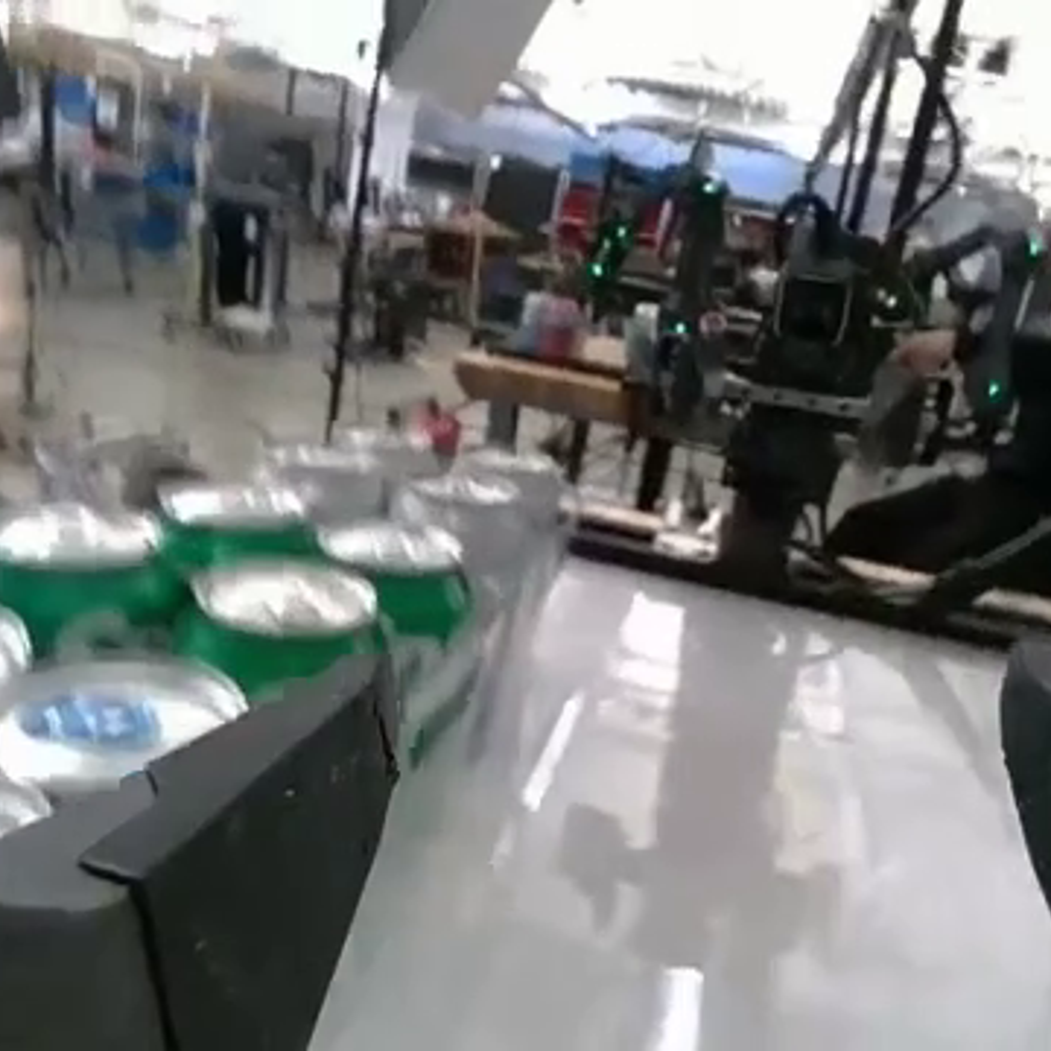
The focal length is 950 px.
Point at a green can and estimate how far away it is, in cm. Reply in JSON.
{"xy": [281, 617], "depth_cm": 28.2}
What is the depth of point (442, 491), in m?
0.434
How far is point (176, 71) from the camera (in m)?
4.714
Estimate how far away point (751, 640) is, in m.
0.669
